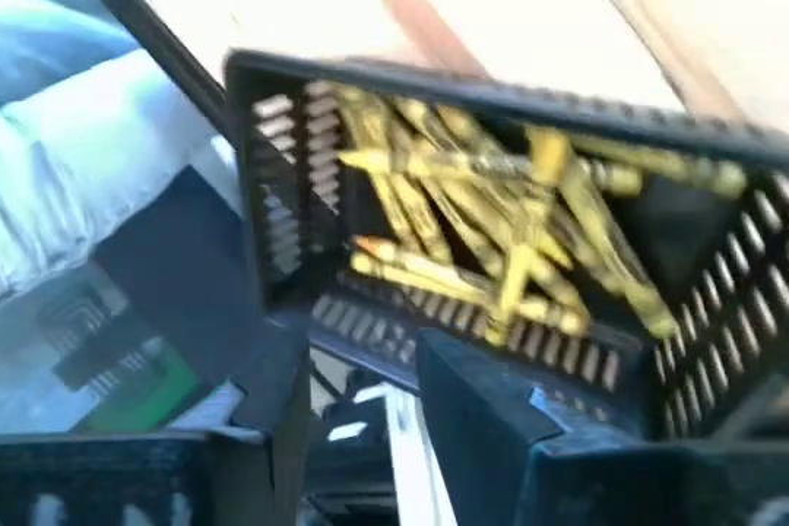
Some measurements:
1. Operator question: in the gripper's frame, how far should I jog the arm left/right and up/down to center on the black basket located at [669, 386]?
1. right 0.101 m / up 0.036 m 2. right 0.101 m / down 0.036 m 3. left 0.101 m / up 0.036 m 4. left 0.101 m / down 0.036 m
2
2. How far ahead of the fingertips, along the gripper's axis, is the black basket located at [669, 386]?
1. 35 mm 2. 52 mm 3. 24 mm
1
